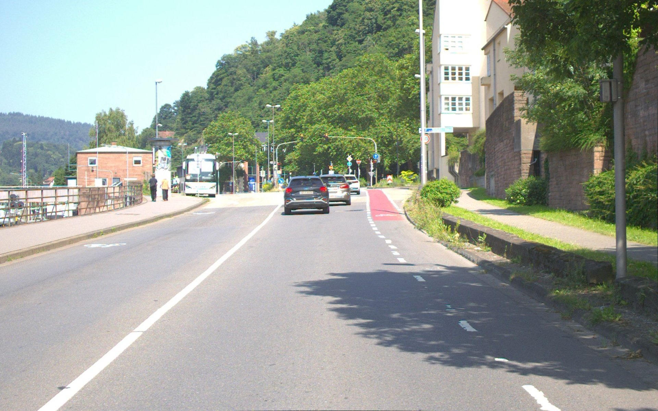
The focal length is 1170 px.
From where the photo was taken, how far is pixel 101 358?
9980 millimetres

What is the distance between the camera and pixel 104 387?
858cm

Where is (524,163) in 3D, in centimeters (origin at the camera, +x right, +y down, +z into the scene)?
(766, -145, 4557)

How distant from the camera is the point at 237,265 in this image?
1985 cm

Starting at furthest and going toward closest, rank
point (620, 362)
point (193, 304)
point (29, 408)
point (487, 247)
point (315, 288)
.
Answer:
point (487, 247)
point (315, 288)
point (193, 304)
point (620, 362)
point (29, 408)

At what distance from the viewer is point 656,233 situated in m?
22.1

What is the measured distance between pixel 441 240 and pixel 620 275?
12.0 m

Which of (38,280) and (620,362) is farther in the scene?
(38,280)

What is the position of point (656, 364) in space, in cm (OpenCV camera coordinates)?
(270, 133, 962)

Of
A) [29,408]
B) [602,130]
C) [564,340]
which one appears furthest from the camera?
[602,130]

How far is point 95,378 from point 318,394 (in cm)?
188

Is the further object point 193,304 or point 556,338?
point 193,304

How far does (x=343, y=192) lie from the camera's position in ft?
184

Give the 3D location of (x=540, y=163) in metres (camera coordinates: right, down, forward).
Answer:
(7.95, -1.40, 43.75)

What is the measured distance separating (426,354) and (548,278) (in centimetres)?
644

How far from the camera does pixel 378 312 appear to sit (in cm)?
1299

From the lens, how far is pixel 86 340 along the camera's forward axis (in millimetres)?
11020

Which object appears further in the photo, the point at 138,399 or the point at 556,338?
the point at 556,338

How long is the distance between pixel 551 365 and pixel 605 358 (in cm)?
66

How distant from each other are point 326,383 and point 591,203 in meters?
26.4

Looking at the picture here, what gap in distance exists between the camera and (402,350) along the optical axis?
1021 cm

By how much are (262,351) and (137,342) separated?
4.35 feet

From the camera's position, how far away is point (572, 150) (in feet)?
119
